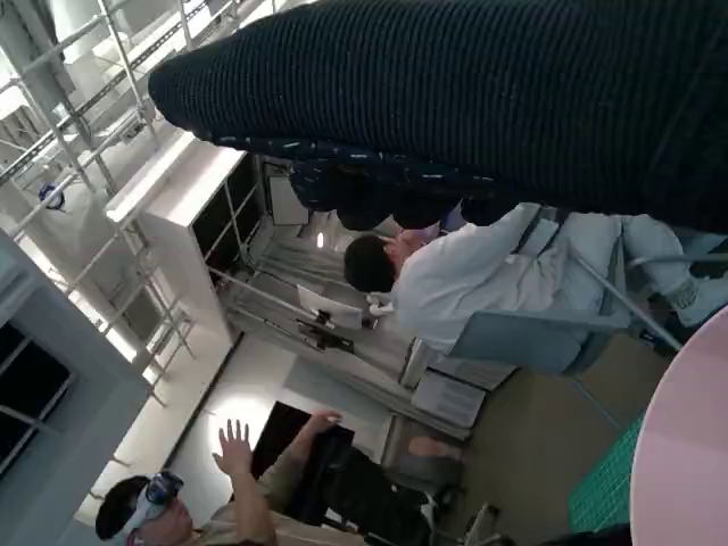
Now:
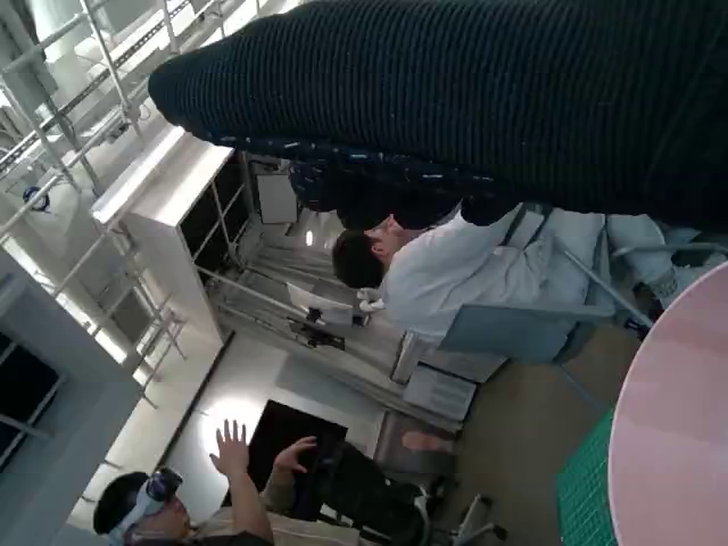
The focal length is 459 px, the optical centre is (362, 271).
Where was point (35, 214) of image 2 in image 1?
[50, 212]
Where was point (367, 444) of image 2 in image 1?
[374, 448]
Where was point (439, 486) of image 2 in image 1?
[446, 493]
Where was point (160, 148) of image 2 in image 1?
[175, 148]
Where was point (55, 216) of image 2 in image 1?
[69, 215]
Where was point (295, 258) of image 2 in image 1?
[305, 260]
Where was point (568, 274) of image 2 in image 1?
[582, 284]
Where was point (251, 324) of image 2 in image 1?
[261, 325]
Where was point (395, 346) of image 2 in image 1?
[404, 351]
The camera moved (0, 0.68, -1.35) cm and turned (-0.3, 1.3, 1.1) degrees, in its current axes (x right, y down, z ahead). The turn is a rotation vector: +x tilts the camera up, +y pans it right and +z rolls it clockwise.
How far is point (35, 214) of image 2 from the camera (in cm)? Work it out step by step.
Same point in image 1: (50, 212)
Lens distortion: small
Corrected for the turn = (50, 212) rotated by (0.3, -1.3, -1.1) degrees = (33, 215)
Disparity in x = 33 - 35 = -2 px, too small to triangulate
Estimated depth ≈ 245.4 cm
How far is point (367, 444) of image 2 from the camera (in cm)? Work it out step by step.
Same point in image 1: (374, 448)
Lens distortion: small
Corrected for the turn = (374, 448) rotated by (0.3, -1.3, -1.1) degrees = (367, 445)
Disparity in y = 445 - 444 = 1 px, too small to triangulate
Estimated depth ≈ 435.4 cm
